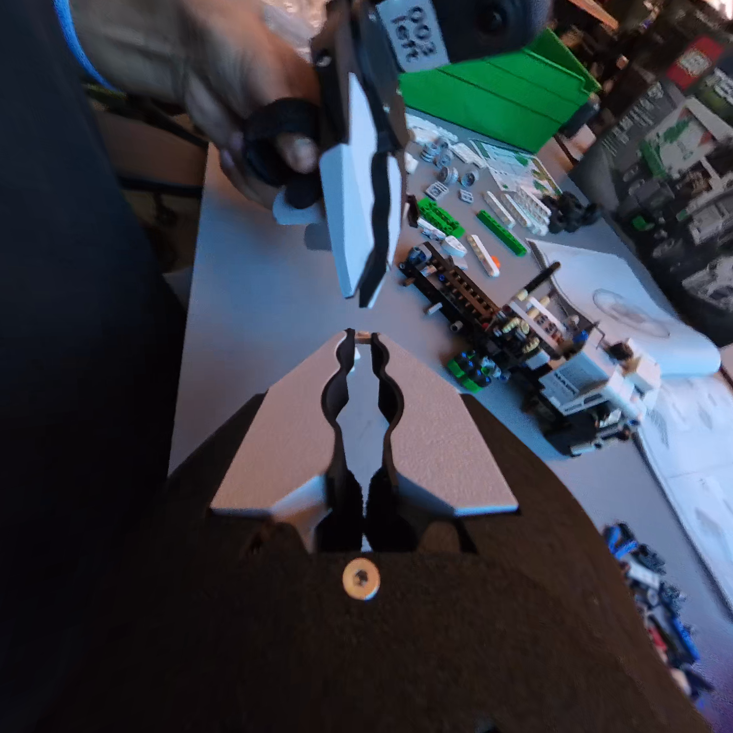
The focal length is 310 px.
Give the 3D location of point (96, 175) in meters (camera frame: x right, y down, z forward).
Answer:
(-0.137, -0.097, 0.156)

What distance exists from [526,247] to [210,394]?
36.2 cm

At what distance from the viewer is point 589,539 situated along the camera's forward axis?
5.9cm

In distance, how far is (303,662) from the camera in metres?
0.041

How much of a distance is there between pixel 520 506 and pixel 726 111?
0.597m

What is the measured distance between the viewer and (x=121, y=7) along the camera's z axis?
0.170 meters

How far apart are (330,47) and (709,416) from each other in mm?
447

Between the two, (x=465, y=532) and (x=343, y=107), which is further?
(x=343, y=107)

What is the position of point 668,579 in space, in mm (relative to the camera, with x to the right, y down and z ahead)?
(213, 150, 217)

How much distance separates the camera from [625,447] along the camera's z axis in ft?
0.873

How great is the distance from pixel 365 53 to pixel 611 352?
0.227m

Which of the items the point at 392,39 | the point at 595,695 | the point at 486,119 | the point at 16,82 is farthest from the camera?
the point at 486,119

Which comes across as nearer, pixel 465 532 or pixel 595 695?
pixel 595 695

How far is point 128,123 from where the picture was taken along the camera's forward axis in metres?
0.306

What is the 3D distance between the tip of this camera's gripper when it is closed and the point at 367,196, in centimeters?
6.6

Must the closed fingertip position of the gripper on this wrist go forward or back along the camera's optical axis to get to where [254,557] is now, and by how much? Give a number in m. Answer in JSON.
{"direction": "back", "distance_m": 0.100}

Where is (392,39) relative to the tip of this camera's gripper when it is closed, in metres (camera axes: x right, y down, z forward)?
(0.016, -0.174, 0.026)

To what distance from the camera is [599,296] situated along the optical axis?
361mm

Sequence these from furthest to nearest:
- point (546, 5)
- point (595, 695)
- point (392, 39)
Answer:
point (392, 39), point (546, 5), point (595, 695)

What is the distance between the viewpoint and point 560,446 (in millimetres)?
235

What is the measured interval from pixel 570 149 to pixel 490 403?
64.2 centimetres

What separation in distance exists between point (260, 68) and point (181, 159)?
21.1cm

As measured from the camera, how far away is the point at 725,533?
0.253m

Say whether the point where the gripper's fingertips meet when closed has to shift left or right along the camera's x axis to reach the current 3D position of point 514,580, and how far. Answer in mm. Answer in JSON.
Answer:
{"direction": "right", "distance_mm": 25}

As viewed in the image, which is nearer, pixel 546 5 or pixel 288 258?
pixel 546 5

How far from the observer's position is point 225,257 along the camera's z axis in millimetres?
222

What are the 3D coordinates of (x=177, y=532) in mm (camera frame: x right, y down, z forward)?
(-37, 32, 60)
